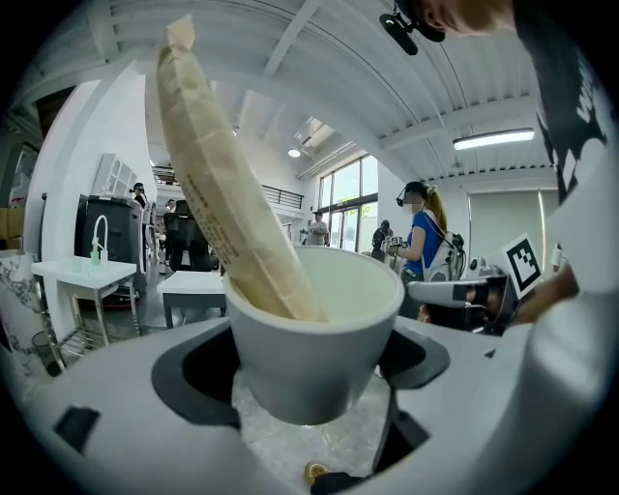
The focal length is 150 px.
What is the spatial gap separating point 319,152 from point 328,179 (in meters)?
1.298

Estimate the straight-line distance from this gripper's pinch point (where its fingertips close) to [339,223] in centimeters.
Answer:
593.3

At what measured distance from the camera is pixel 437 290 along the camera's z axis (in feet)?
0.456

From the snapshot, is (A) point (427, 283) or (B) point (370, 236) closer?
(A) point (427, 283)

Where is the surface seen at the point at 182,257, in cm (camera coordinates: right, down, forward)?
(-129.9, 11.3, 121.6)

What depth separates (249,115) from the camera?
4.446 meters

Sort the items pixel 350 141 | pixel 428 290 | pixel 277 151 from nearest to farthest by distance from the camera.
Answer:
1. pixel 428 290
2. pixel 350 141
3. pixel 277 151

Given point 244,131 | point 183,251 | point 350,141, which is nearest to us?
point 183,251

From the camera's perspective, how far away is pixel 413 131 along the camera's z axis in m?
1.452

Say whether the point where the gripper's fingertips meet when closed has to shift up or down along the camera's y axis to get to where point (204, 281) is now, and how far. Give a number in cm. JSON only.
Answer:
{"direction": "down", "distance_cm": 16.6}

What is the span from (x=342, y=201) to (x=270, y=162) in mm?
4131

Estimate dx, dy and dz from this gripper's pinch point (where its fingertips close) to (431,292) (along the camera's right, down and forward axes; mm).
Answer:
(143, 3, 35)

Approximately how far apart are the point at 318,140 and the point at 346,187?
2196 millimetres

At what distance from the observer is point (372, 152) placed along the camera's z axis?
1964 mm

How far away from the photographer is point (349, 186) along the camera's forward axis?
545.6 centimetres

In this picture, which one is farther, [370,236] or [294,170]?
[294,170]

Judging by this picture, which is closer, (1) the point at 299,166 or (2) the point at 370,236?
(2) the point at 370,236

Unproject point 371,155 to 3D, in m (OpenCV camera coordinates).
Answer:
(1.011, -1.488, 2.043)

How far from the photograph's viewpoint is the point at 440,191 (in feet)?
8.393

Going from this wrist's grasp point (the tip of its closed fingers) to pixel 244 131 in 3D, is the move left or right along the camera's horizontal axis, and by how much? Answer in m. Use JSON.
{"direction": "left", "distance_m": 3.037}

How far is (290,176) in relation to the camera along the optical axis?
23.539ft

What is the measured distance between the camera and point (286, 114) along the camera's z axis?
14.462ft

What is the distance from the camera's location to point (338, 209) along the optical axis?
5.811 meters

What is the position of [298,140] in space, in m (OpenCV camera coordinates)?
(-0.510, -4.846, 5.809)

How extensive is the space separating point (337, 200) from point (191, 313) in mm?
6041

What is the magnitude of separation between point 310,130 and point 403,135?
12.609 ft

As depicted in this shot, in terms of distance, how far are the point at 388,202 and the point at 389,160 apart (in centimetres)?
189.8
